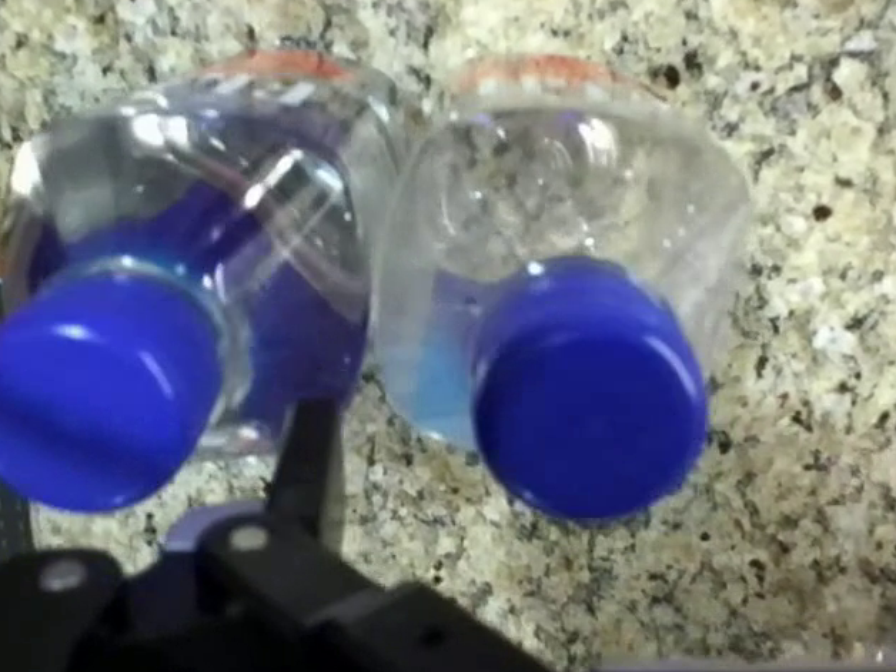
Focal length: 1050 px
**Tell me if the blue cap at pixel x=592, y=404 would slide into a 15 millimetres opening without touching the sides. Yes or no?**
no

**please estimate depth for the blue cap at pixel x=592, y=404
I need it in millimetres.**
Roughly 129 millimetres from the viewpoint.

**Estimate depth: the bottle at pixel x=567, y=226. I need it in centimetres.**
16 centimetres or so.

